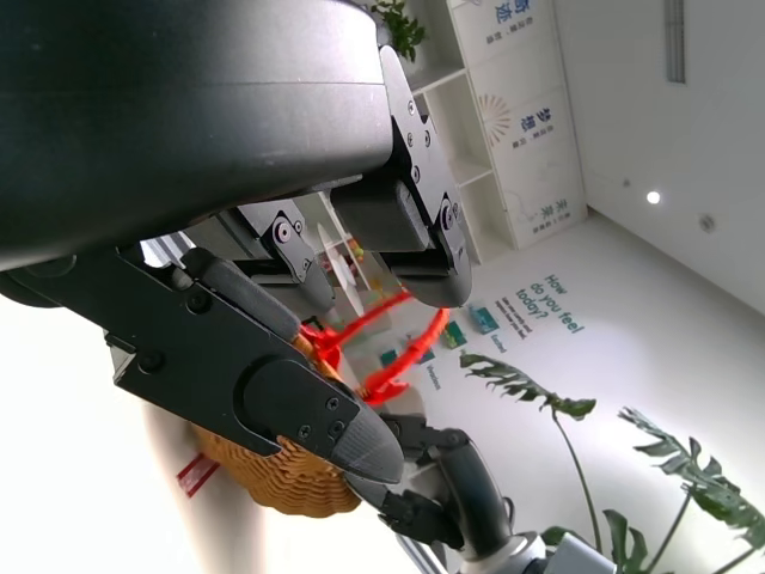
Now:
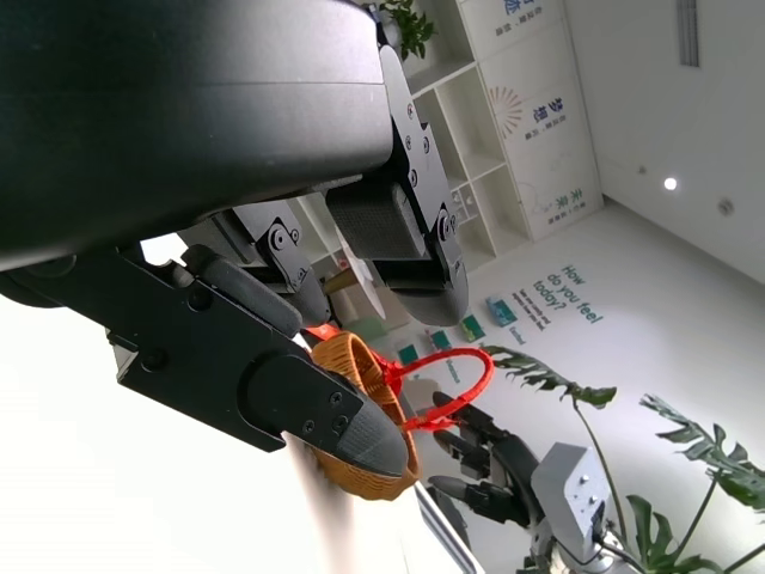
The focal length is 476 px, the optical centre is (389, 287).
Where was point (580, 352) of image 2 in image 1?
[560, 361]
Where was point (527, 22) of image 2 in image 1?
[518, 31]
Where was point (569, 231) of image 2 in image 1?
[553, 240]
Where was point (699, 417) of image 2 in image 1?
[677, 431]
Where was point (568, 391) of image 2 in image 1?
[548, 402]
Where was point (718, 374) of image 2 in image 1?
[695, 388]
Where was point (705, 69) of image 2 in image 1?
[692, 87]
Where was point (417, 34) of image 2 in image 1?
[408, 37]
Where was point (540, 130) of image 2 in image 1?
[528, 140]
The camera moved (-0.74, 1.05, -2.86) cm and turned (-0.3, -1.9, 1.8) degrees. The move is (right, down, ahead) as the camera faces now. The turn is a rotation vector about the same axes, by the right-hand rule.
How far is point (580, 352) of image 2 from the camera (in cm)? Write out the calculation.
Same point in image 1: (560, 361)
Lens distortion: small
Corrected for the turn = (560, 361) rotated by (0.3, 1.9, -1.8) degrees = (580, 354)
Shift in y = 354 − 352 = 2 px, too small to triangulate
Depth ≈ 311.7 cm
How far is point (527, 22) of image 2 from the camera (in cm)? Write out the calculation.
Same point in image 1: (518, 31)
Lens distortion: small
Corrected for the turn = (518, 31) rotated by (0.3, 1.9, -1.8) degrees = (527, 21)
Shift in y = 21 − 22 = -1 px, too small to triangulate
Depth ≈ 329.2 cm
